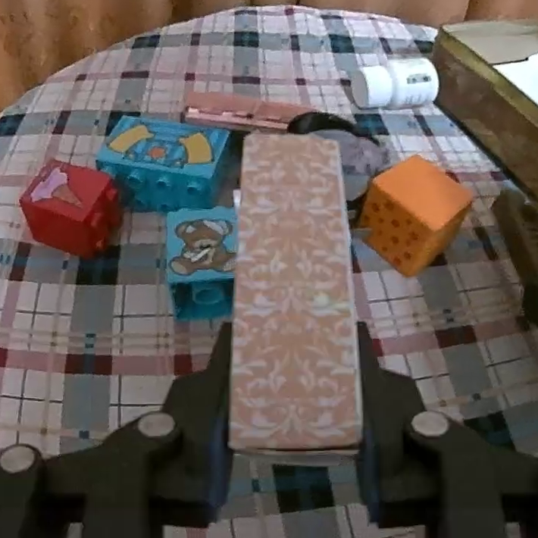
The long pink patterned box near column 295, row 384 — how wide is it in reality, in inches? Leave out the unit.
0.9
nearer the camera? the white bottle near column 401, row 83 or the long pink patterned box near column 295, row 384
long pink patterned box
